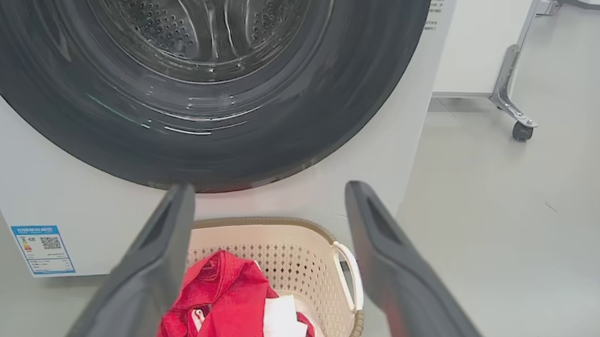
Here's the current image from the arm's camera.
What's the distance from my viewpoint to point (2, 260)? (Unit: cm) 56.8 cm.
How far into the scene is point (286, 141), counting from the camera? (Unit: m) 0.475 m.
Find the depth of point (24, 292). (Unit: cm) 53.4 cm.
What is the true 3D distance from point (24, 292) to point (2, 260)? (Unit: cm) 8.1 cm.
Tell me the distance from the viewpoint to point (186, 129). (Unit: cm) 46.6 cm.
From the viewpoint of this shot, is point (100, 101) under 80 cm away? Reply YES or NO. YES.
